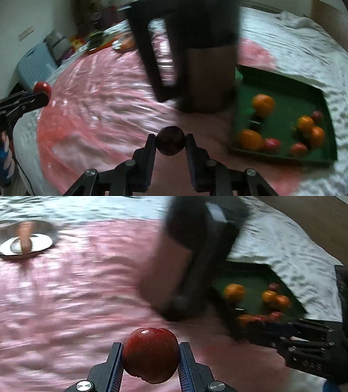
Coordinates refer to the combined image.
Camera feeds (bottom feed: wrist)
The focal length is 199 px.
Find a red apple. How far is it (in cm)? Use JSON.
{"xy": [150, 359], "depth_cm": 10.0}
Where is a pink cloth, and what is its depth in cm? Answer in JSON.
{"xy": [18, 331], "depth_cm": 24.7}
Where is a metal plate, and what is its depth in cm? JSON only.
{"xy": [24, 240], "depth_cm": 36.8}
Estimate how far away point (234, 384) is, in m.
0.25
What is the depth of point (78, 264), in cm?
38.2
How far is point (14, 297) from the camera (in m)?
0.29
